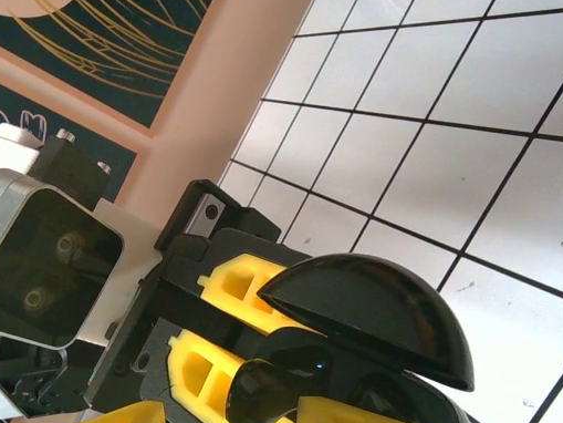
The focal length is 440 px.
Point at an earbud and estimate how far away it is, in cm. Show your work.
Position in the image: (271, 394)
Edge pixels: (225, 418), (293, 369)
Size in the image = sqrt((293 - 225)^2 + (418 - 369)^2) = 84 px
Real size ≈ 1.8 cm
Depth = focal length * real size / size in the image = 440 * 1.8 / 84 = 9.4 cm
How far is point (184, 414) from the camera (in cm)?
13.0
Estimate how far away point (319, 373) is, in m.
0.094
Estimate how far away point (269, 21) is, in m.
0.694
